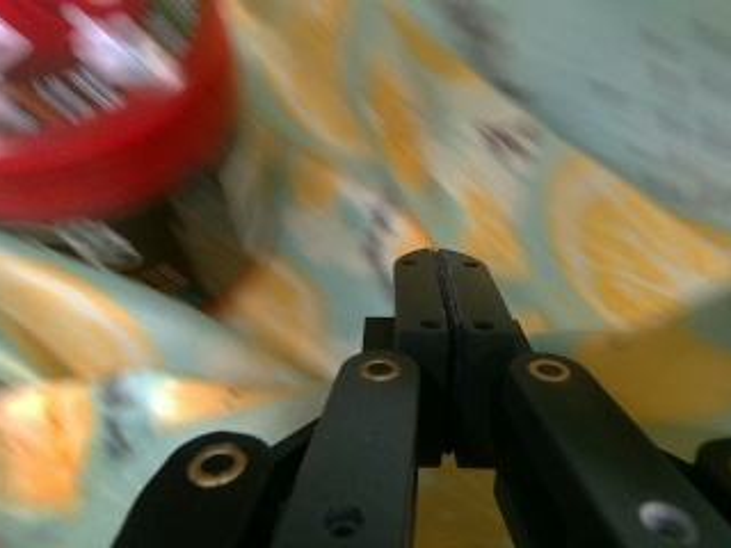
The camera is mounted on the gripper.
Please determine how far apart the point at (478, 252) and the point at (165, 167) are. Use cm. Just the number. 9.4
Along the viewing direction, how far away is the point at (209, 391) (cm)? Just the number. 10.1
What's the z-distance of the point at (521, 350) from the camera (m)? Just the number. 0.081
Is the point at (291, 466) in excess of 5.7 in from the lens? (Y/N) N
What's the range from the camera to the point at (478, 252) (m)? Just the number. 0.154
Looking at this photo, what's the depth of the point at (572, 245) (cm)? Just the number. 15.6
